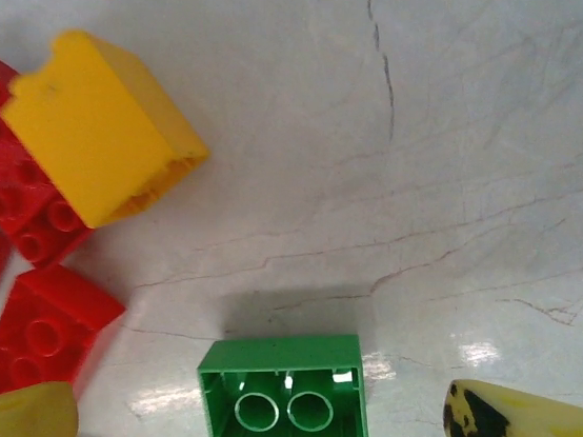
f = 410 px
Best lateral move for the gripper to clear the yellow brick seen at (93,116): right.
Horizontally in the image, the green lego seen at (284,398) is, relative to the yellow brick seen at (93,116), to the right.
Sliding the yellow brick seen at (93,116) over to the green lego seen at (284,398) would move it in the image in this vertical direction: down.
